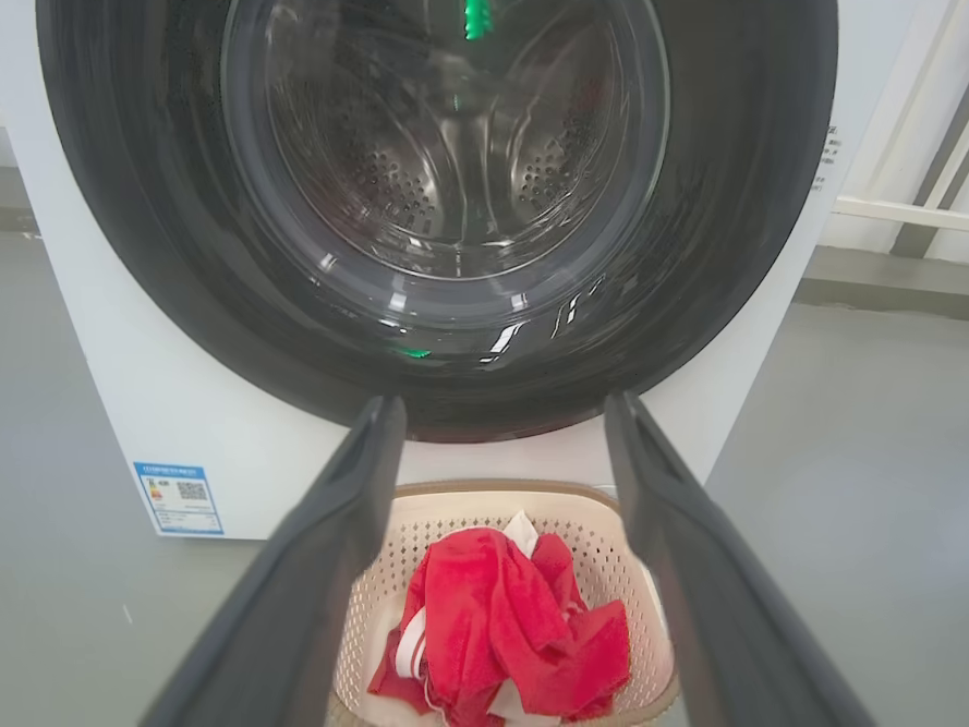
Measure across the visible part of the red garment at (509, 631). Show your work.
Physical size ≈ 22.2 cm
Endpoints: (408, 591), (627, 678)
Size in pixels = √((627 − 408)² + (678 − 591)²) = 236 px
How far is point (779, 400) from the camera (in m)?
1.03
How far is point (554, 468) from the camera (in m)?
0.57
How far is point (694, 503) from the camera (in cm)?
7.5
